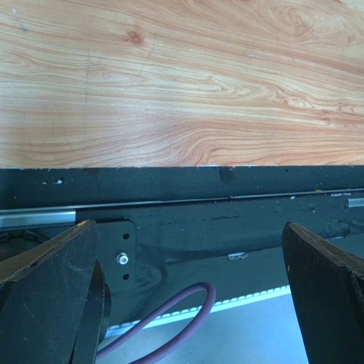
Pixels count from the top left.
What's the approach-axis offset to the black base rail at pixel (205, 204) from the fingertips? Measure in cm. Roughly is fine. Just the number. 13
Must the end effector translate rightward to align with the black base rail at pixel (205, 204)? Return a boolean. True
